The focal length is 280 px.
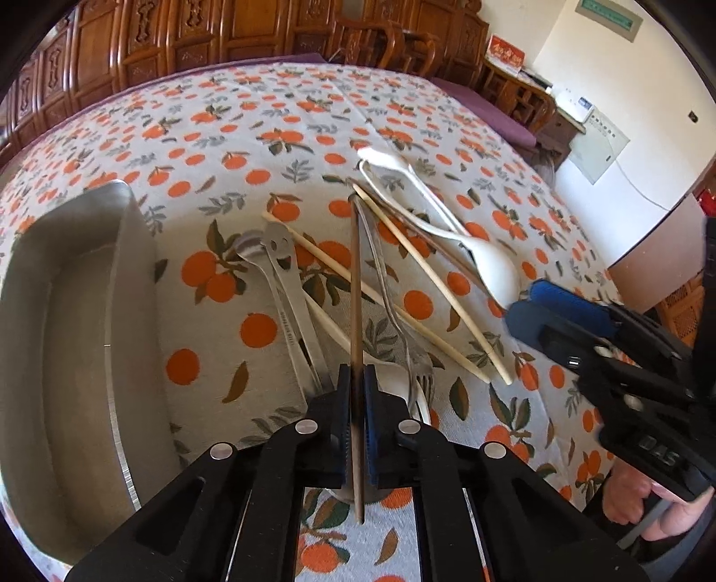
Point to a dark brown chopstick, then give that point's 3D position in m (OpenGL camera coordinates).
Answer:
[356, 287], at (-0.001, 0.010, -0.154)

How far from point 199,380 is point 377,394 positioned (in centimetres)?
9.6

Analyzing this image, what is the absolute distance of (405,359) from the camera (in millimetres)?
158

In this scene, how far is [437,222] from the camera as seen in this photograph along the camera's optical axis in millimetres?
223

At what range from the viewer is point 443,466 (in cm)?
6.1

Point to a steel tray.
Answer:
(81, 340)

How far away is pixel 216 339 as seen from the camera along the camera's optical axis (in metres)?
0.139

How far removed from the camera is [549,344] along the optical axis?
9.6 cm

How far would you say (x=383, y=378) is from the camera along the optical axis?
14.6 cm

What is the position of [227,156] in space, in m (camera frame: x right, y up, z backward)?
(-0.122, 0.140, -0.211)

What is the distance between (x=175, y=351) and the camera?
0.422 feet

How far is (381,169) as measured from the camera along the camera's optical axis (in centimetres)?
24.2

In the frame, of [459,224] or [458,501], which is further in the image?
[459,224]

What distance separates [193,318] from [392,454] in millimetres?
131

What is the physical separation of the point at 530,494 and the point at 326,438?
6.3 centimetres

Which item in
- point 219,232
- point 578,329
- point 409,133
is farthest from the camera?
point 409,133

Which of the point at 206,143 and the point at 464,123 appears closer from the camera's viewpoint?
the point at 206,143

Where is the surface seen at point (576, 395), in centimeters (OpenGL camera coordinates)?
(19.1, -8.0, -17.4)

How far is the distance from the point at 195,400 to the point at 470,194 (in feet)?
0.990
